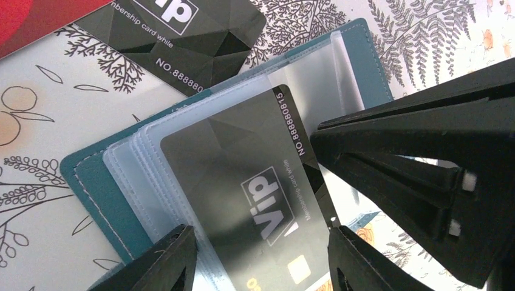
A hand sweeping in sideways from the left side of the frame would come level with which one first, the black VIP card located at (188,39) or the red card located at (33,17)? the red card
If the aim is to nudge the black VIP card located at (188,39) so it ends up further from the red card located at (33,17), should the gripper contact the black VIP card located at (188,39) on its right or left side from the camera's perspective? left
